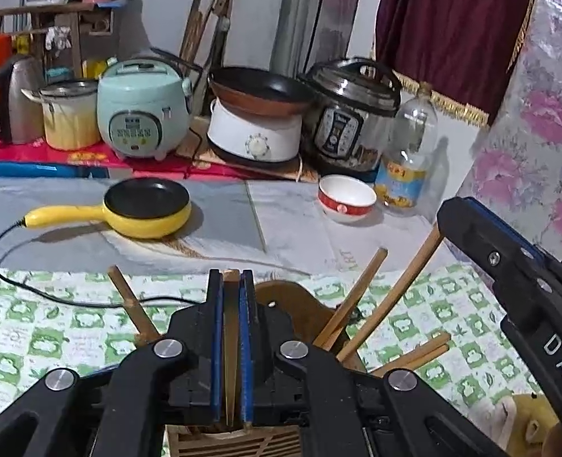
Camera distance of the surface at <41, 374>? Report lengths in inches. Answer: 11.3 in
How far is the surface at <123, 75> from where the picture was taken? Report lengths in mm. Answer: 648 mm
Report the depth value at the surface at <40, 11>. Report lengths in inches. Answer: 47.7 in
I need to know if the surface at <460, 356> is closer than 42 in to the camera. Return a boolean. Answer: True
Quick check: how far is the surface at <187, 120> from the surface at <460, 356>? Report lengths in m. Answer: 0.702 m
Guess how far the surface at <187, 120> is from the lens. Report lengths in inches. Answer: 28.8 in
